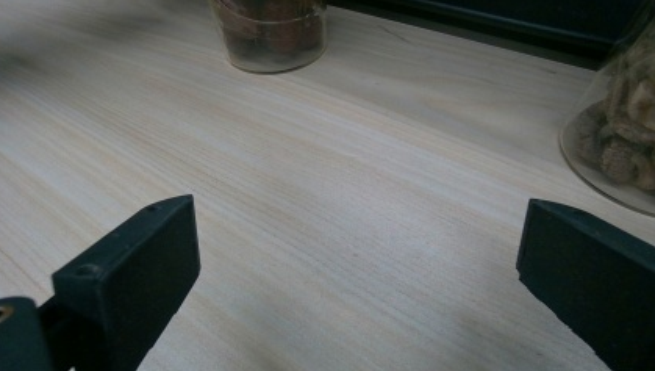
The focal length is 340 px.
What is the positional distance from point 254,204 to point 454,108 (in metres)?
0.11

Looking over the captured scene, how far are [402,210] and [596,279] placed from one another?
0.245 feet

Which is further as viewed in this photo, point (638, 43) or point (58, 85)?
point (58, 85)

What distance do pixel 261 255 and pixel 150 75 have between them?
0.482 feet

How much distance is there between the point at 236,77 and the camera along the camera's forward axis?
0.20 meters

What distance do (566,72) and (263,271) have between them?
0.636 ft

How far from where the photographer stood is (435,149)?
0.16m

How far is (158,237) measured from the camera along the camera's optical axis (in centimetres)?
6.6

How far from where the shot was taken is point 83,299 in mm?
52

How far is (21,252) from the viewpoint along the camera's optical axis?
0.436 ft

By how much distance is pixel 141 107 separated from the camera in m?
0.19

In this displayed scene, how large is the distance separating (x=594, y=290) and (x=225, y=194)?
12.6 cm

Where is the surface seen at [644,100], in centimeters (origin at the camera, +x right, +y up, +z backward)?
(10.8, 2.9, -11.5)

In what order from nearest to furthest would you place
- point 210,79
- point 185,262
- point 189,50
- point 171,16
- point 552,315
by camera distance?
point 185,262 → point 552,315 → point 210,79 → point 189,50 → point 171,16

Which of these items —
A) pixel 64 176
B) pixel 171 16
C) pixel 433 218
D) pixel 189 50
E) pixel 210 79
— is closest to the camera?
pixel 433 218

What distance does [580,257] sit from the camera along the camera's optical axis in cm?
7.0

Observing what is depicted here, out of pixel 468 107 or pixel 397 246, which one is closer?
pixel 397 246

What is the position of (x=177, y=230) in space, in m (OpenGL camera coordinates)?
(-0.032, -0.010, -0.073)

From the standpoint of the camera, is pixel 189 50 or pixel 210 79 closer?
pixel 210 79

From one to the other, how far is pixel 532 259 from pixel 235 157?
0.12m

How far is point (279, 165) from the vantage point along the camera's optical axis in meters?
0.15

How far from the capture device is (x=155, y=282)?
2.58 inches

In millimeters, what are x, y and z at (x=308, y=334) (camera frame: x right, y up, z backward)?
(-6, -48, -110)
